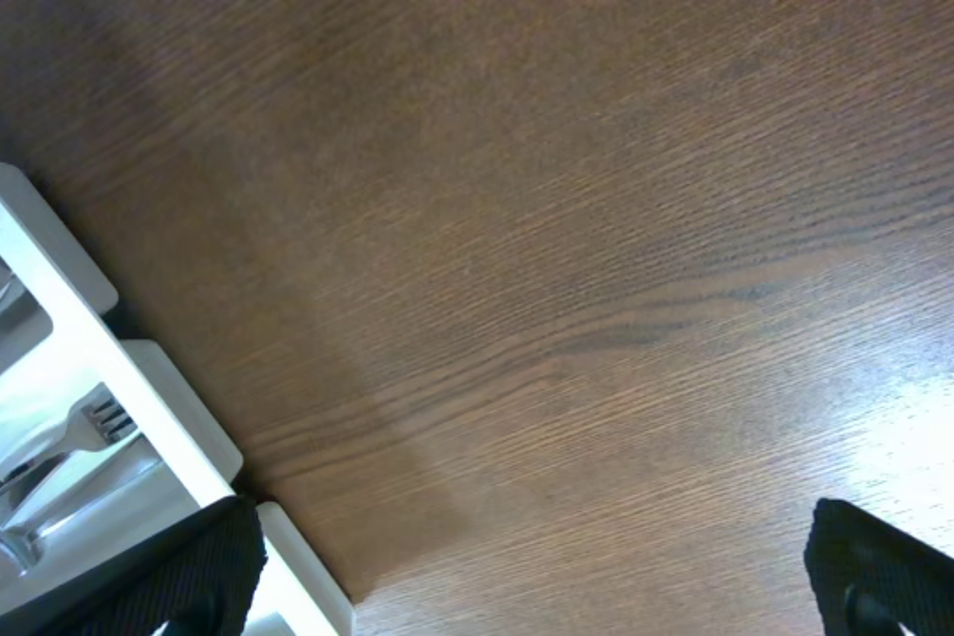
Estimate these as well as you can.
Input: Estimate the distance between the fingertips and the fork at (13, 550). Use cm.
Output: 39.2 centimeters.
